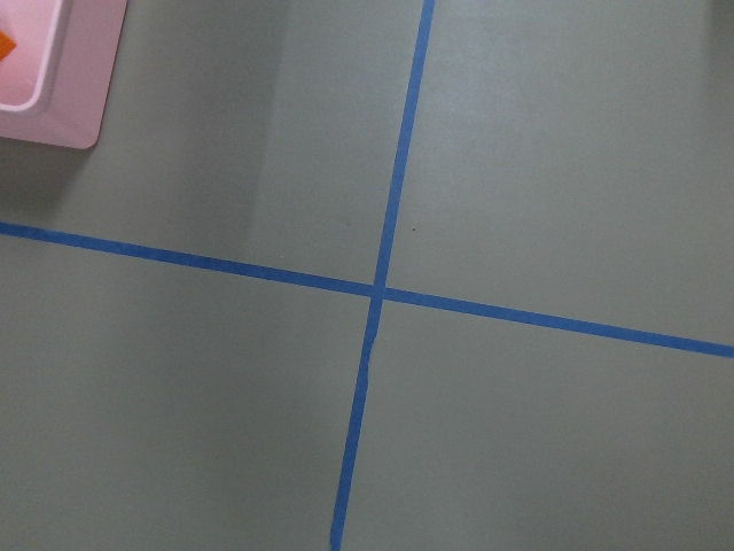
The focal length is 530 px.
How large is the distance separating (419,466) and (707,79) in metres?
0.42

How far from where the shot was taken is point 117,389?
41.6cm

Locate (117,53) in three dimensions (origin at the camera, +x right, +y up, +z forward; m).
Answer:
(-0.211, 0.185, 0.444)

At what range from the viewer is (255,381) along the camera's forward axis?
422 mm

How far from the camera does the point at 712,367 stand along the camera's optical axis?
1.454 feet

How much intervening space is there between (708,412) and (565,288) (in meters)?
0.16

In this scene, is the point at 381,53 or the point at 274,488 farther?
the point at 381,53

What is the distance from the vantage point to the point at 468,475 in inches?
16.66

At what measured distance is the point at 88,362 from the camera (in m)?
0.42

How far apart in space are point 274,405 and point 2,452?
21.1cm

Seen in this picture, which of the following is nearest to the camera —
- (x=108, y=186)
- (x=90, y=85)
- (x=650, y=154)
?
(x=90, y=85)

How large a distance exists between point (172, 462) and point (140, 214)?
0.20 meters

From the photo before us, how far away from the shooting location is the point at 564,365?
1.433 feet

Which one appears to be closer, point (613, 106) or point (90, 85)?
point (90, 85)

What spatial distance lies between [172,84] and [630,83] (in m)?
0.40

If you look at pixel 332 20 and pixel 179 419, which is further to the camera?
pixel 332 20

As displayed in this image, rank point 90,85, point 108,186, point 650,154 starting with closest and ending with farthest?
point 90,85 < point 108,186 < point 650,154

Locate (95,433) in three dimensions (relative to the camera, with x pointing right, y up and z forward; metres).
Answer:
(-0.212, -0.124, 0.412)

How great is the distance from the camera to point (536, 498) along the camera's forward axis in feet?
1.39

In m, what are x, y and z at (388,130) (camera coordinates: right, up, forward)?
(0.017, 0.122, 0.449)

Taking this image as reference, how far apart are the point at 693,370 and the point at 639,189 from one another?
0.16 m

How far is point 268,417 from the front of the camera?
1.378 ft

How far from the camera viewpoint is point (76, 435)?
41.1cm
